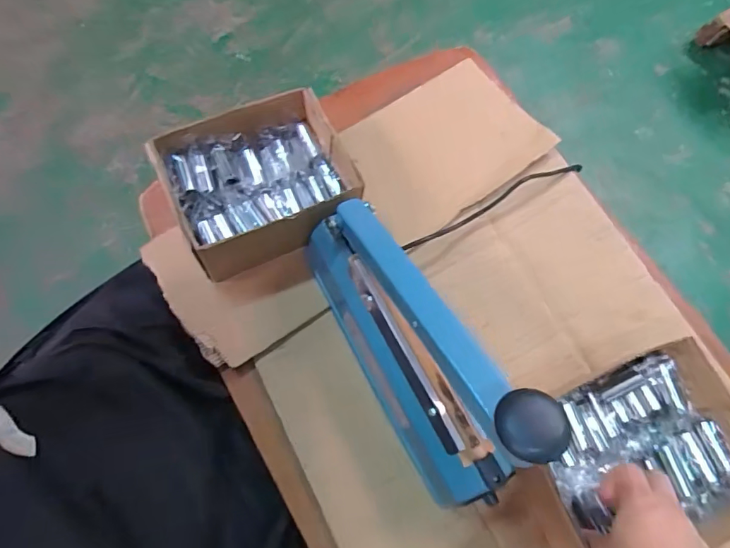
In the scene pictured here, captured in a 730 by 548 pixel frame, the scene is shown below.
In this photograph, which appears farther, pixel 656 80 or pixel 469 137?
pixel 656 80

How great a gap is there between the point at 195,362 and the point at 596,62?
4.734 feet

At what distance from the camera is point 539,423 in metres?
0.29

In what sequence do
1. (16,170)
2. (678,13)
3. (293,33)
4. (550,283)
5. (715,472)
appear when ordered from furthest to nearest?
1. (678,13)
2. (293,33)
3. (16,170)
4. (550,283)
5. (715,472)

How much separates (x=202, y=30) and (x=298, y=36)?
10.96 inches

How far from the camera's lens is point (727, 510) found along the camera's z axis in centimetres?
42.3

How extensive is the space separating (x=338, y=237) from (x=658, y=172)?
1.24 metres

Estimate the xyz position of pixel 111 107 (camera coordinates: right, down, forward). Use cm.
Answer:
(-70.9, -46.4, 130.8)

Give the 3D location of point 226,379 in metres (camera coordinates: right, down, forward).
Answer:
(-0.147, 0.113, 0.500)

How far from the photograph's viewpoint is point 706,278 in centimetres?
122.9

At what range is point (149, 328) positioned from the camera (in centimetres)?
50.0

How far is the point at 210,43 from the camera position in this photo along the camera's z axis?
1374 millimetres

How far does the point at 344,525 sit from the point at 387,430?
0.326ft

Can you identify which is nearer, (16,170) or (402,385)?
(402,385)

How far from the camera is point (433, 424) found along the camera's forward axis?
0.43m

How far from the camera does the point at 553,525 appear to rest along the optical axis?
0.46 metres

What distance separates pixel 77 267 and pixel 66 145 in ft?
1.13

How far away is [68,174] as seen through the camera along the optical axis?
3.999 feet

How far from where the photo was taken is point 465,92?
64.3 cm

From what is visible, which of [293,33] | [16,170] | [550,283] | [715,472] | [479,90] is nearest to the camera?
[715,472]

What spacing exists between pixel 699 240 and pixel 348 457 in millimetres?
1232

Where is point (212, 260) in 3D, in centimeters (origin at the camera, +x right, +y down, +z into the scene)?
(-15.6, -1.4, 47.9)
